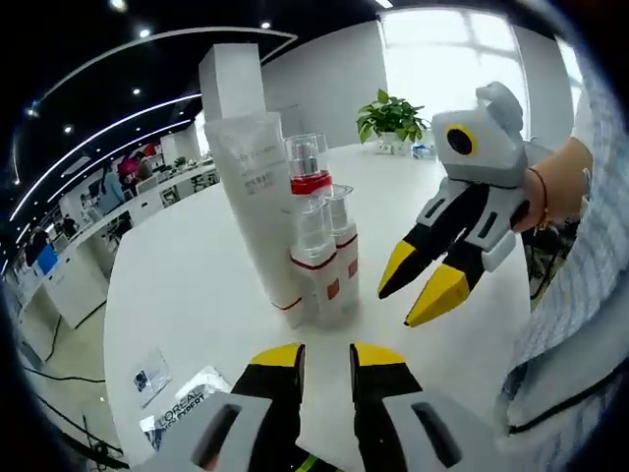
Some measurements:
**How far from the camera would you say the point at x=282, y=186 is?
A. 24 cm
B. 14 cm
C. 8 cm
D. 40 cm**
B

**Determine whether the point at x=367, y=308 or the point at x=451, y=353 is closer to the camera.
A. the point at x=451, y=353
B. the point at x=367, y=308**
A

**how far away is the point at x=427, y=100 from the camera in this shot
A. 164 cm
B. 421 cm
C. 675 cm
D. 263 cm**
A

